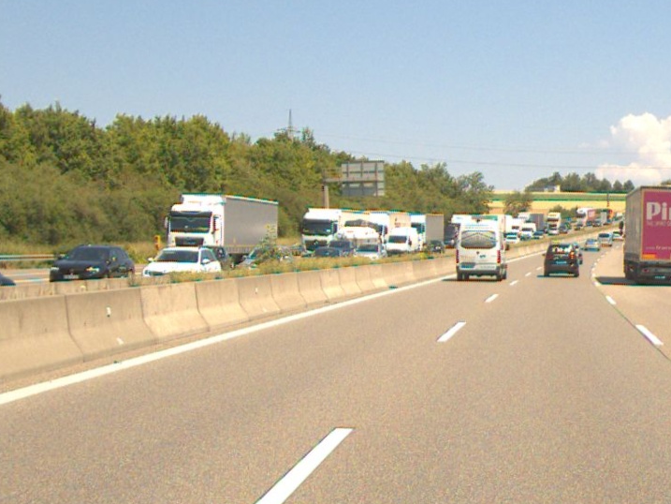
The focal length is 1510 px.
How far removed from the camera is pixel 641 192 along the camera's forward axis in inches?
2391

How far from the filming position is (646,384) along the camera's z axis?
16696mm

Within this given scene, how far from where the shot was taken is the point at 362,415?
13660mm

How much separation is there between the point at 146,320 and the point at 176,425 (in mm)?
10445

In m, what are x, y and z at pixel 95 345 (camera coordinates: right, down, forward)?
(-3.06, 1.15, 20.27)

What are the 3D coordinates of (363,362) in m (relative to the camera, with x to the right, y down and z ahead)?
(0.36, 1.35, 19.50)

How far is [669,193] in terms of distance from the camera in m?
60.8

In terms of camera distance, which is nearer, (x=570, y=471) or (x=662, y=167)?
(x=570, y=471)

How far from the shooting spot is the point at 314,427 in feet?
42.2

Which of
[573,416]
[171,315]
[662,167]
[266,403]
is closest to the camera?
[573,416]

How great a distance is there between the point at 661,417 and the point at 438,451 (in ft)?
10.1

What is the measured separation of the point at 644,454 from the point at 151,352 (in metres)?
11.4

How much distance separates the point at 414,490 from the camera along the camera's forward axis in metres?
9.52

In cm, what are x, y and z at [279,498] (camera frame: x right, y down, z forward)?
(-33, 142, 927)

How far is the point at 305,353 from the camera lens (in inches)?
853

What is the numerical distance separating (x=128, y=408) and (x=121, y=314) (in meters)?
7.88

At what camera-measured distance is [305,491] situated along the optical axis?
9570 mm

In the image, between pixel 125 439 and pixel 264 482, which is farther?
pixel 125 439

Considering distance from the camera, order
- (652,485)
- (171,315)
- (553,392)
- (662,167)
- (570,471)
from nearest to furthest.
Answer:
(652,485) → (570,471) → (553,392) → (171,315) → (662,167)

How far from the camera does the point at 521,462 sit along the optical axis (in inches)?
421

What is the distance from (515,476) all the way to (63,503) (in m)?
2.91

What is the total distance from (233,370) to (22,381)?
2575 millimetres

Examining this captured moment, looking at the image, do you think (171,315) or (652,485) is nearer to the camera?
(652,485)
